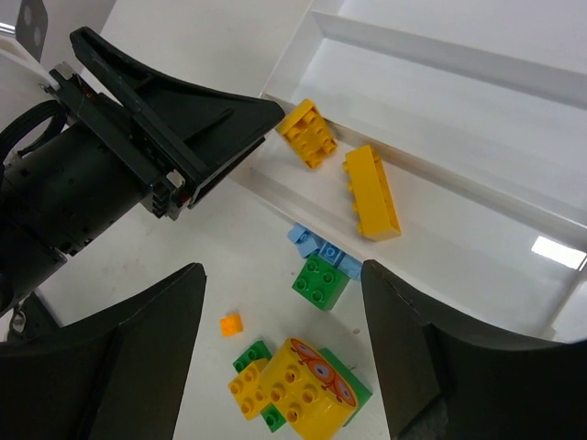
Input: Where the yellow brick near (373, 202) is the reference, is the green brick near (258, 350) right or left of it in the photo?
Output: left
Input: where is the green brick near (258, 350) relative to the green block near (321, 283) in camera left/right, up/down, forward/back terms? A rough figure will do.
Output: 5 centimetres to the left, 6 centimetres down, 3 centimetres forward
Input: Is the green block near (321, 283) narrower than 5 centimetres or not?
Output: yep
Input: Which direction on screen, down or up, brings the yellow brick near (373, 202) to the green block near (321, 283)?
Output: down
